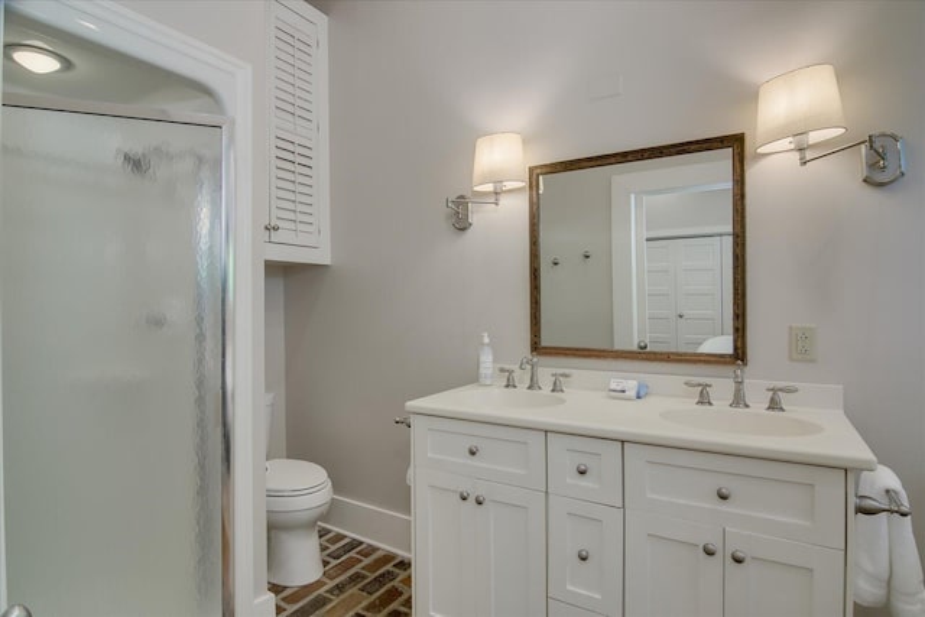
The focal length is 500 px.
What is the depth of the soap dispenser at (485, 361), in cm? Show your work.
Edge pixels: (486, 331), (485, 385)
Physical span ≈ 22.5 cm
Apparent span = √((486 - 485)² + (385 - 331)²) = 54 px
Distance = focal length · physical span / apparent span = 500 · 22.5 / 54 = 208.3 cm
